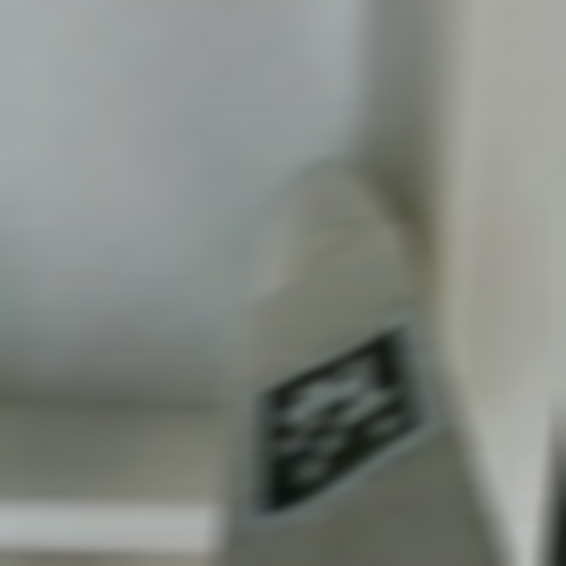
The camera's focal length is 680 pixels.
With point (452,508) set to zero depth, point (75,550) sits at 0.068 m.
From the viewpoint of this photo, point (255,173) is 0.152 m away.
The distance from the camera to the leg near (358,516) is 0.078 m.
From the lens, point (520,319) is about 0.130 m away.
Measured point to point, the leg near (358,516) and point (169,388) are 0.092 m apart.
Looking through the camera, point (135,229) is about 0.155 m away.
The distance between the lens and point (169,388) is 0.162 m.
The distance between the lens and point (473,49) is 0.120 m.
